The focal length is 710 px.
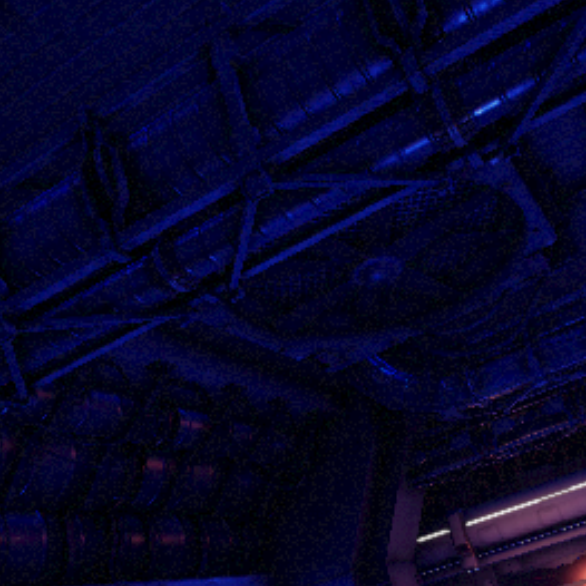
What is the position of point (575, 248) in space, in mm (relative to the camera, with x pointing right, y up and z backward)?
(4771, 762, -11788)

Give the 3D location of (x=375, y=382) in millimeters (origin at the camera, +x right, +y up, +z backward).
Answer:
(1621, -1761, -13865)

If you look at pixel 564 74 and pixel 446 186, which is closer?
pixel 564 74

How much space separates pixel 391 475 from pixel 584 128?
9986 millimetres

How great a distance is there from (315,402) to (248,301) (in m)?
5.94

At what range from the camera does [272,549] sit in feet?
59.3

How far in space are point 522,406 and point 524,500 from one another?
125 inches

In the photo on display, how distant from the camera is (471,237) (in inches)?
436

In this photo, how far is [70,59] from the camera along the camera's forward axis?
852cm

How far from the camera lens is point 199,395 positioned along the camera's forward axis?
49.2ft

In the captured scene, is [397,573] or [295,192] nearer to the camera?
[295,192]

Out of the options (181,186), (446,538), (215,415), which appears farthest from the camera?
(446,538)

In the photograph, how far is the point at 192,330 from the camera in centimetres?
1399

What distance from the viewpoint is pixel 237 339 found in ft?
48.0

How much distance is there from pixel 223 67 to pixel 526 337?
27.3ft

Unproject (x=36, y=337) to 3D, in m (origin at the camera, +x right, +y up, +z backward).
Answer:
(-2.10, -0.47, -6.78)

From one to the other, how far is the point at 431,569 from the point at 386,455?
4.38 m

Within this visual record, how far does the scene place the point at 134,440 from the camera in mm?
14071

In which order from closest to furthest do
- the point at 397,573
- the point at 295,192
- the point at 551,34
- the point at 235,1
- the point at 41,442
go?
1. the point at 551,34
2. the point at 295,192
3. the point at 235,1
4. the point at 41,442
5. the point at 397,573

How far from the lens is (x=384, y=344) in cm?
1307

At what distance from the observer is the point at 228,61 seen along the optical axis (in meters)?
5.56

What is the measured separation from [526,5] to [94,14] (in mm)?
4973

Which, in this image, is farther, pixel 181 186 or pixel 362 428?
pixel 362 428
